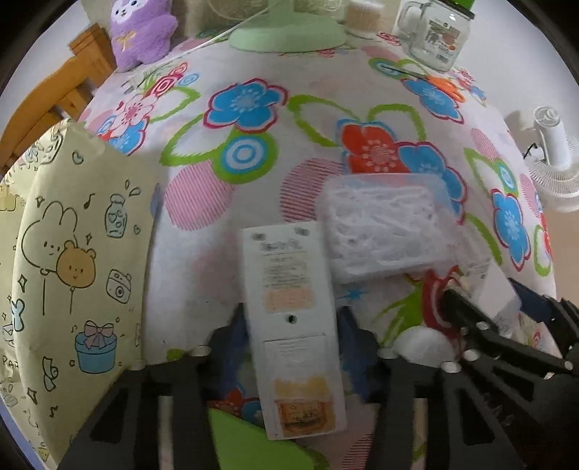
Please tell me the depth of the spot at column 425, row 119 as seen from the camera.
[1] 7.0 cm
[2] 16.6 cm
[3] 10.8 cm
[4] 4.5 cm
[2]
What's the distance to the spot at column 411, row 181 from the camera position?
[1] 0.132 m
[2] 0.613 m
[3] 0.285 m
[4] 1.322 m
[1]
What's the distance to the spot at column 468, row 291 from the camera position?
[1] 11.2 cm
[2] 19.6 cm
[1]
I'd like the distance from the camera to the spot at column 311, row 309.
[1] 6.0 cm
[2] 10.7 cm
[2]
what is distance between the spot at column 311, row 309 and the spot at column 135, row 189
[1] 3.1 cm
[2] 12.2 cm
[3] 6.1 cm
[2]
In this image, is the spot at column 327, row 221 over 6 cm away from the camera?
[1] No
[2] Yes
[2]
